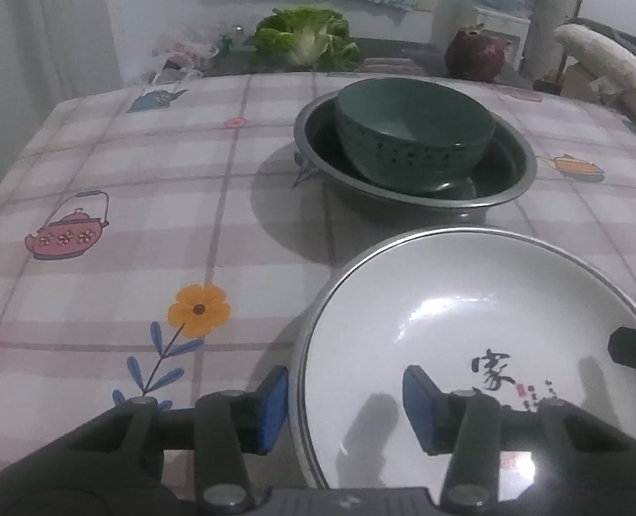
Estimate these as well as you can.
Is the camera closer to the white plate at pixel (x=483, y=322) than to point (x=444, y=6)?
Yes

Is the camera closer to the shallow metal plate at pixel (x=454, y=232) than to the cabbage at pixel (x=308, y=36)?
Yes

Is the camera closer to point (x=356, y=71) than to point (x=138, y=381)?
No

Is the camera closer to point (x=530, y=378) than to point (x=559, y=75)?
Yes

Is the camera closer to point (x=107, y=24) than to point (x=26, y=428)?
No

